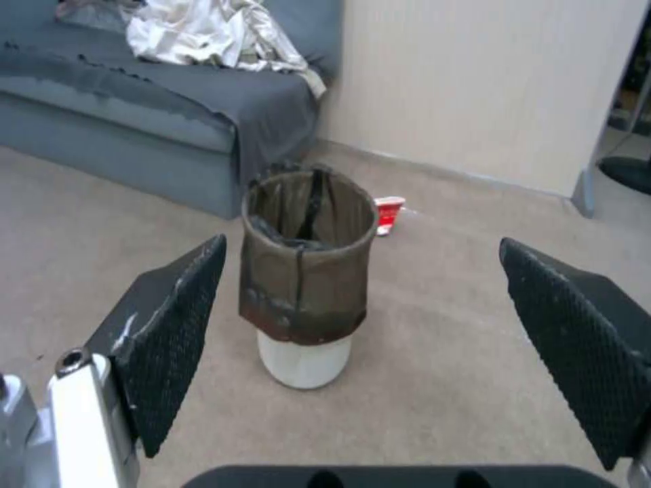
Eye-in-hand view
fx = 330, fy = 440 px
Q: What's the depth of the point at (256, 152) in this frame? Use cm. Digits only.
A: 99.0
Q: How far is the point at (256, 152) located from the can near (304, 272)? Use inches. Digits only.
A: 22.8
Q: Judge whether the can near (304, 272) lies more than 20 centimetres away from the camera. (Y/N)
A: Y
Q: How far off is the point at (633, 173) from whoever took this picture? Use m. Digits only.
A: 1.667
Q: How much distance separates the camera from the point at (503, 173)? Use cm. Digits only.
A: 146.4
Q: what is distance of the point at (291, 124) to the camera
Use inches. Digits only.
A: 46.6
